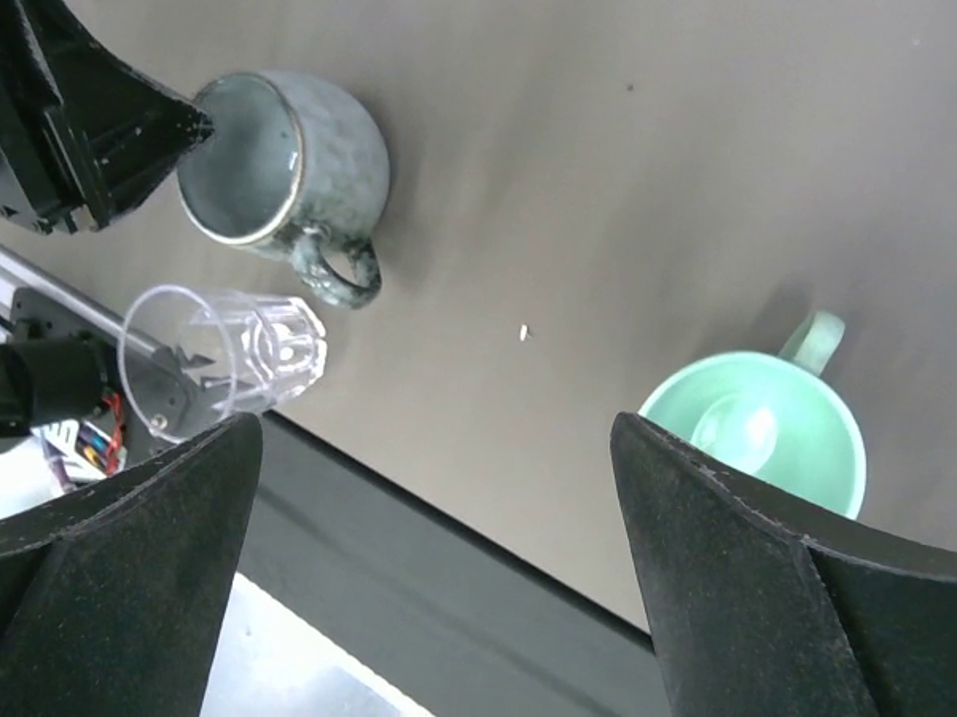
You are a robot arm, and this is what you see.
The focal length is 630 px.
Which direction, right or left, must x grow across the image so that the grey-teal mug located at (x=271, y=187) gets a larger x than the mint-green mug located at (x=760, y=413)?
Left
Measuring horizontal pixel position from the image's left edge, is the mint-green mug located at (x=760, y=413) farther from that edge than the grey-teal mug located at (x=271, y=187)?
Yes
